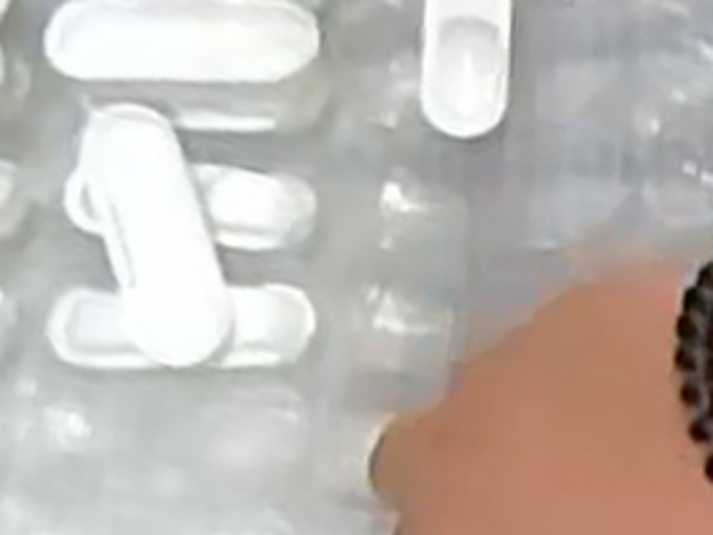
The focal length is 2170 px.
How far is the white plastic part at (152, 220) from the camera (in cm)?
53.1
